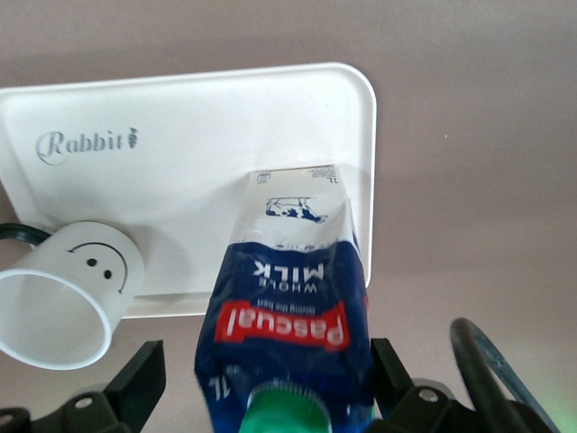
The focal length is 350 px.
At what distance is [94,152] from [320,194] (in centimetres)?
19.2

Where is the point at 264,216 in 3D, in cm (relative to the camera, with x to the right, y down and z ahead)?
(-1.6, -0.1, 21.4)

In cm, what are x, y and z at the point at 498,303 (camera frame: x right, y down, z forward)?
(21.4, 8.8, 35.7)

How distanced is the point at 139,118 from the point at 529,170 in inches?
12.84

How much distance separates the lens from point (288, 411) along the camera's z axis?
0.387ft

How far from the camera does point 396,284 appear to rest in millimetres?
347

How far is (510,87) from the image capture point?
0.266 metres

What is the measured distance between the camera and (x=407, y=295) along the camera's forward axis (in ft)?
1.158

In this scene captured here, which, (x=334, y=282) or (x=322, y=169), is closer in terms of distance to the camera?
(x=334, y=282)

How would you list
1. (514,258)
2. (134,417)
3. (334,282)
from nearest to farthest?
(134,417)
(334,282)
(514,258)

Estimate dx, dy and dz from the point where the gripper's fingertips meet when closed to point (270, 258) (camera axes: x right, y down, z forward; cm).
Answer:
(0.1, -3.9, 1.5)

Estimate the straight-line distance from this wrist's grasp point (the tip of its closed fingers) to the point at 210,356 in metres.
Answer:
0.038

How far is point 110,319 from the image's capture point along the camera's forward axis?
26.0 centimetres

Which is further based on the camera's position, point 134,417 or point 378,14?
point 378,14

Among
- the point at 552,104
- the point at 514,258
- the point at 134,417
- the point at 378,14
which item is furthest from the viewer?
the point at 514,258

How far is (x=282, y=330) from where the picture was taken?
5.48 inches

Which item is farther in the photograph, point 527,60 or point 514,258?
point 514,258

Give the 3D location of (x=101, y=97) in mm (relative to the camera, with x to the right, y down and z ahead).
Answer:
(-146, -93, 267)

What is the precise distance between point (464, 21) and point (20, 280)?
0.381 metres

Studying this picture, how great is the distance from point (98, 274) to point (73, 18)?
0.613 ft

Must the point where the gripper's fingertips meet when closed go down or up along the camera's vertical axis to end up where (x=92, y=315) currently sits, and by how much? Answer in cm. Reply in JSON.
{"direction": "down", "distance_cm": 2.1}

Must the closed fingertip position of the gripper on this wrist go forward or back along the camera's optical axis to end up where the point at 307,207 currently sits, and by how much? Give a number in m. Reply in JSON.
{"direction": "forward", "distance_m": 0.056}

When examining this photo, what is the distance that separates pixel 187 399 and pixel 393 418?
39.9 cm

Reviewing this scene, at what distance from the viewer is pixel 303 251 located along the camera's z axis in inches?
7.26

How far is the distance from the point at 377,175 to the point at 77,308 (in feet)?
0.917

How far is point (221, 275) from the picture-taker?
175 mm

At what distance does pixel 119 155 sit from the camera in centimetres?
28.6
